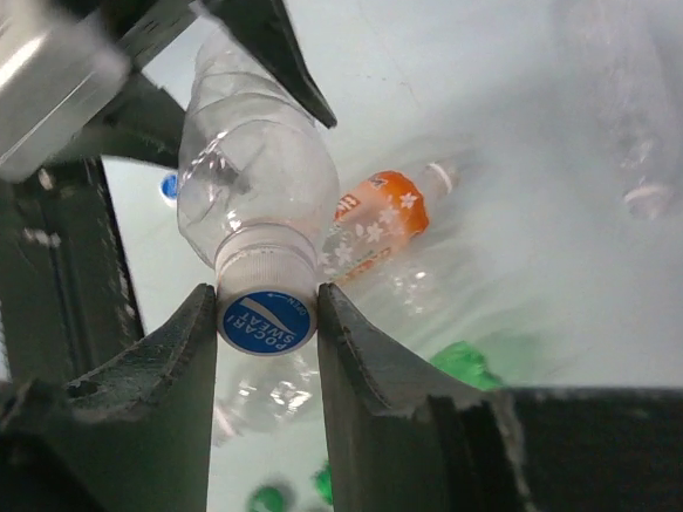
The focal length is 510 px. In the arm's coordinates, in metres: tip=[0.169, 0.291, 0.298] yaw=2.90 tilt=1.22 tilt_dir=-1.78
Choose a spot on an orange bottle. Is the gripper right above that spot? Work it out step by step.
Orange bottle: pixel (384, 210)
Spot straight below the gripper: (267, 292)
Error right in the image ~ 0.067 m
Error up in the image ~ 0.111 m
Image right, in the arm's axes = (cos(yaw), sin(yaw)) = (cos(2.90), sin(2.90)) = (-0.971, 0.239)
Image up, in the arm's axes = (-sin(yaw), cos(yaw)) = (-0.239, -0.971)
Move = error right * image right + error up * image up = 0.067 * (-0.971, 0.239) + 0.111 * (-0.239, -0.971) = (-0.092, -0.092) m
Goal = tip + move = (0.169, 0.291) + (-0.092, -0.092) = (0.077, 0.199) m
Length of the move = sqrt((-0.092)**2 + (-0.092)**2) = 0.130 m
Lined up (within 0.02 m)? 0.130 >= 0.02, so no
